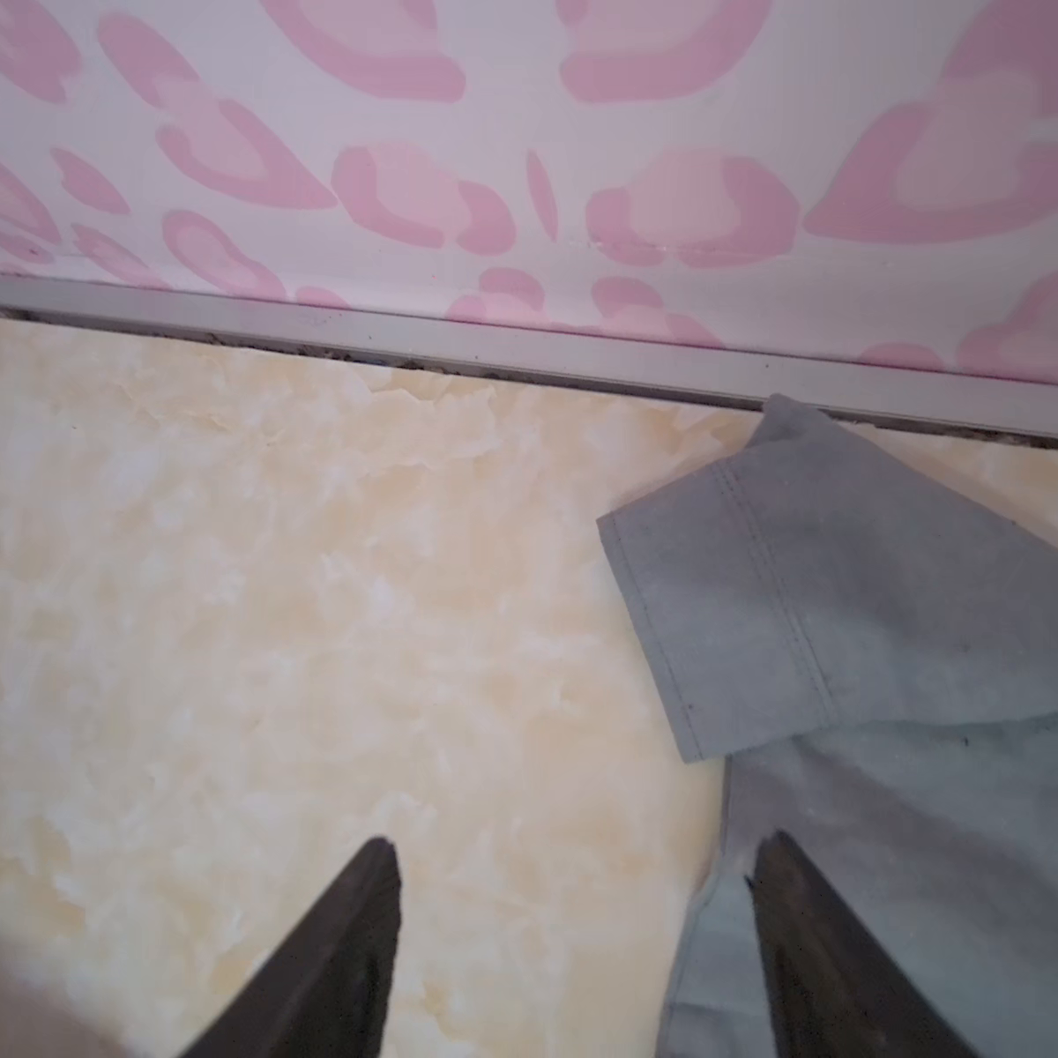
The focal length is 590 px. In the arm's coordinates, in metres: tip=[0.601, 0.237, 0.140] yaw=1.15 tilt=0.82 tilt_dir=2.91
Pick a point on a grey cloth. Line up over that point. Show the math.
Grey cloth: at (963, 714)
Going straight down, the gripper lands at: (636, 804)
Error right in the image: about 0.109 m
Error up in the image: about 0.027 m
Image right, in the arm's axes = (cos(yaw), sin(yaw)) = (cos(1.15), sin(1.15)) = (0.408, 0.913)
Image up, in the arm's axes = (-sin(yaw), cos(yaw)) = (-0.913, 0.408)
Move = error right * image right + error up * image up = 0.109 * (0.408, 0.913) + 0.027 * (-0.913, 0.408) = (0.020, 0.111) m
Target = tip + move = (0.601, 0.237) + (0.020, 0.111) = (0.621, 0.348) m
Distance to move = sqrt(0.020^2 + 0.111^2) = 0.113 m
Already lined up (within 0.02 m)? 0.113 >= 0.02, so no
